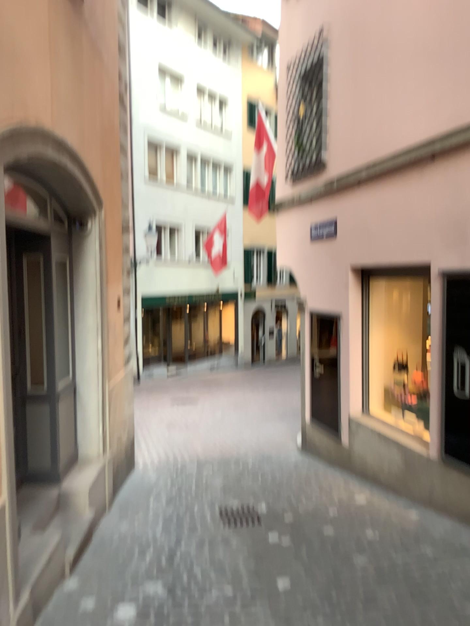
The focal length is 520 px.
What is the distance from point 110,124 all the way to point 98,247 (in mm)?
1174

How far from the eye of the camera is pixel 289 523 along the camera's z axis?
185 inches

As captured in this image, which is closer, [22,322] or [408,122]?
[22,322]

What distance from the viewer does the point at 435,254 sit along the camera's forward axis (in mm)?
4547

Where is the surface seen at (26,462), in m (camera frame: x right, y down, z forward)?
(-1.74, 1.26, 4.33)

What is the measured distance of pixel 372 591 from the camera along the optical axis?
11.0 ft

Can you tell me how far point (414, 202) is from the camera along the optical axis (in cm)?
469

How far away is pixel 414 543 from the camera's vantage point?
4.12 meters

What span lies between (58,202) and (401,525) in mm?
4017

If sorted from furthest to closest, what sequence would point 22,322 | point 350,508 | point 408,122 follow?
point 350,508 → point 408,122 → point 22,322

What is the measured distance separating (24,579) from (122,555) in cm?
115

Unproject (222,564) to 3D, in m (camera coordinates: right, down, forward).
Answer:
(-0.10, 1.87, 3.84)

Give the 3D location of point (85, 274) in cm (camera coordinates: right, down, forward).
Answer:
(-143, -36, 495)

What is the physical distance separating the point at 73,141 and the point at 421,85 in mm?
2970

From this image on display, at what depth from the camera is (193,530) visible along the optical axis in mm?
4527

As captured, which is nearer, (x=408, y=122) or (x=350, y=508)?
(x=408, y=122)

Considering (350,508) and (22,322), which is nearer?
(22,322)

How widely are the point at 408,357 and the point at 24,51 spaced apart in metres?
3.91

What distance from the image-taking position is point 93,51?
4.45m

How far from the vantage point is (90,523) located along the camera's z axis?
4352 millimetres

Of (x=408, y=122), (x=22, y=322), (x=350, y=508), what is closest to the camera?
(x=22, y=322)

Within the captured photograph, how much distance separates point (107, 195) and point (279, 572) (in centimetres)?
355

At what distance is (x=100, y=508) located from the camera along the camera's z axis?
4.63 m
